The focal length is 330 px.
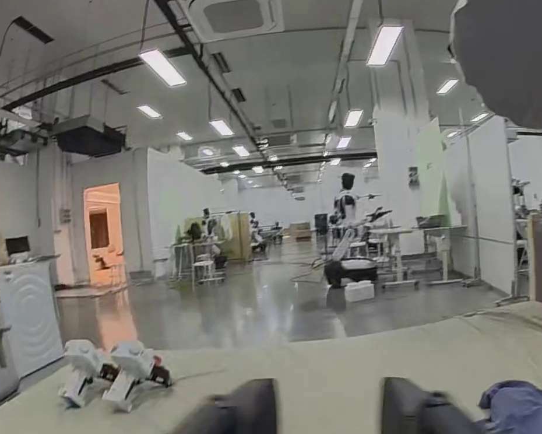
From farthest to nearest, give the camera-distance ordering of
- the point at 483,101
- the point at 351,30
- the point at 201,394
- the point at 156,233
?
the point at 156,233 > the point at 351,30 > the point at 483,101 > the point at 201,394

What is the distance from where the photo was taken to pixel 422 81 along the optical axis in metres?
6.097

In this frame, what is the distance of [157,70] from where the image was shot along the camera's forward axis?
4.627 m

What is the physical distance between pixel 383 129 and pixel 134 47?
5578 mm

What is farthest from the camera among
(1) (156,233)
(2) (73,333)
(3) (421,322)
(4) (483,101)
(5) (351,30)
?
(1) (156,233)

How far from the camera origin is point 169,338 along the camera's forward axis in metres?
3.099

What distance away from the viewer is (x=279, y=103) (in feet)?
29.232

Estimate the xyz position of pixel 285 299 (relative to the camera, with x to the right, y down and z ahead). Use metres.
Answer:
(0.173, 1.085, 4.269)

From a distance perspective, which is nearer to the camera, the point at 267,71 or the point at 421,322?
the point at 421,322

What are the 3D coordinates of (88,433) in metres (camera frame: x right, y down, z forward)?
(-0.483, 0.520, 0.638)

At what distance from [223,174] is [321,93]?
3.537 m

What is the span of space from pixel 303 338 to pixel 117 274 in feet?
20.179

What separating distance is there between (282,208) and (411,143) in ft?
11.623

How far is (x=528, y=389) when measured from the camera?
50.3 centimetres

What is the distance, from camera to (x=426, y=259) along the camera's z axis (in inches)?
197.99

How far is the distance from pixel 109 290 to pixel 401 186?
20.552 ft

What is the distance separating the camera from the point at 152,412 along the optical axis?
0.754 metres

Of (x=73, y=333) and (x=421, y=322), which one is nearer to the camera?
(x=421, y=322)

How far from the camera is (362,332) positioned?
2566mm

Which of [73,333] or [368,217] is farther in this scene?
[368,217]

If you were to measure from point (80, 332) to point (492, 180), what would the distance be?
494.5 centimetres

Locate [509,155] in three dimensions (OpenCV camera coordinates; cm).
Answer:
(210.4, -59.7, 240.3)

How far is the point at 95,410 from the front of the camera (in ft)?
2.504
